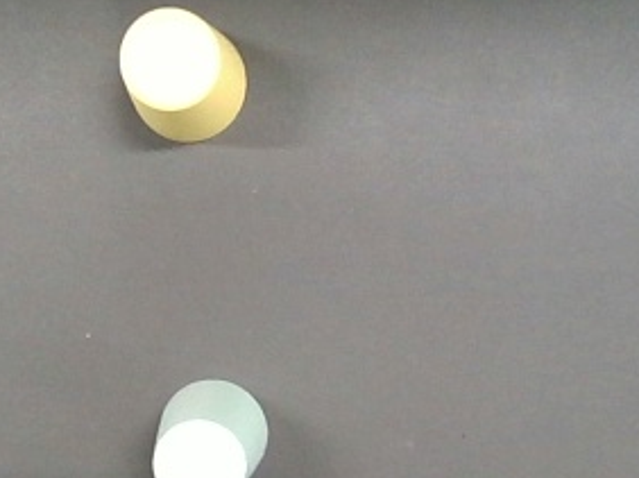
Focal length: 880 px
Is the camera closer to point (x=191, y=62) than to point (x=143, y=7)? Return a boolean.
true
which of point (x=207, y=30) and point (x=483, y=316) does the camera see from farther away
point (x=483, y=316)
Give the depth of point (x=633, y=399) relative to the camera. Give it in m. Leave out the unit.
0.601
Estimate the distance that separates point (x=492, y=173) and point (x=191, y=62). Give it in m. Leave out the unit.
0.215
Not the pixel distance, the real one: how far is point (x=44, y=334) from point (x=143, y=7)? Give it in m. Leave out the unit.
0.227
